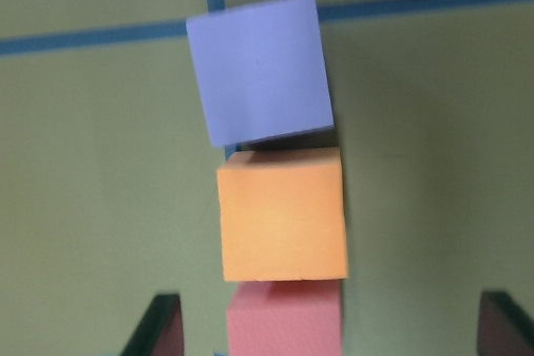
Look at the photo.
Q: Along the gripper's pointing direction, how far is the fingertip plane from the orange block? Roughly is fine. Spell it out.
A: Eight centimetres.
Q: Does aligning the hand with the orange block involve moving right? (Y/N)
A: N.
